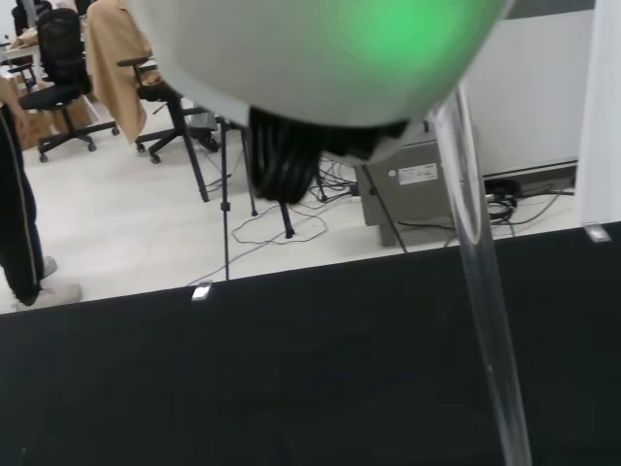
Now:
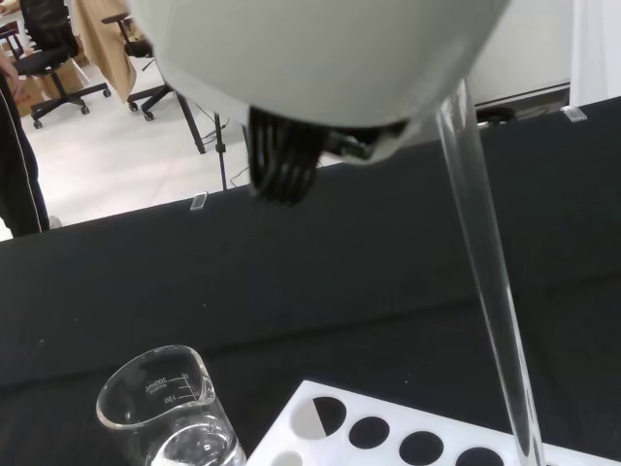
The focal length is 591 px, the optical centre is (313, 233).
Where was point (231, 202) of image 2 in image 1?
[233, 294]
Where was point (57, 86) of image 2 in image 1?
[66, 121]
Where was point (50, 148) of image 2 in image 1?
[54, 182]
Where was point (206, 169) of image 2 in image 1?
[208, 218]
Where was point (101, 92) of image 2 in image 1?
[109, 130]
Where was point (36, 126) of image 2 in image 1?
[42, 160]
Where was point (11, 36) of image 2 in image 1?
[25, 69]
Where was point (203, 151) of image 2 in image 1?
[206, 200]
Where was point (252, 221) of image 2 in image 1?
[255, 323]
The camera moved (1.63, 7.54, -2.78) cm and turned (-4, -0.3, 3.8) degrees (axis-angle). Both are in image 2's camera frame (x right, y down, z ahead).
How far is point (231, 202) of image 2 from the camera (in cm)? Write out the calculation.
In image 1: (233, 294)
Lens distortion: small
Without the rotation = (233, 294) rotated by (4, 0.3, -3.8) degrees = (239, 258)
Parallax in y = 258 - 202 = 56 px
Pixels from centre = 258 - 233 = 25 px
Depth = (focal length × move down - pixels from centre × move ahead) / parallax = (591 × 7.54 - 25 × (-2.78)) / 56 = (4456.14 - (-69.5)) / 56 = 4525.64 / 56 = 80.8 cm
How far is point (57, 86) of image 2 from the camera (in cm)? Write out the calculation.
In image 1: (66, 121)
Lens distortion: small
Without the rotation = (66, 121) rotated by (4, 0.3, -3.8) degrees = (58, 95)
Parallax in y = 95 - 86 = 9 px, too small to triangulate
Depth by eye ≈ 499.0 cm
